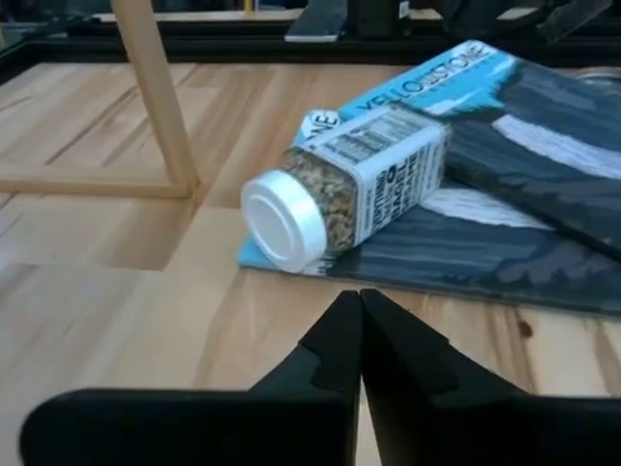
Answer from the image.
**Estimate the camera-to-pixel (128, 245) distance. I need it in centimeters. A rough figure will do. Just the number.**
23

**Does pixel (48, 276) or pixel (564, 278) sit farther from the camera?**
pixel (48, 276)

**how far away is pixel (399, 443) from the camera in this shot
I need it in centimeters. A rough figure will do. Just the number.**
7

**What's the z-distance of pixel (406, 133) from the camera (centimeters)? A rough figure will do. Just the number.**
20

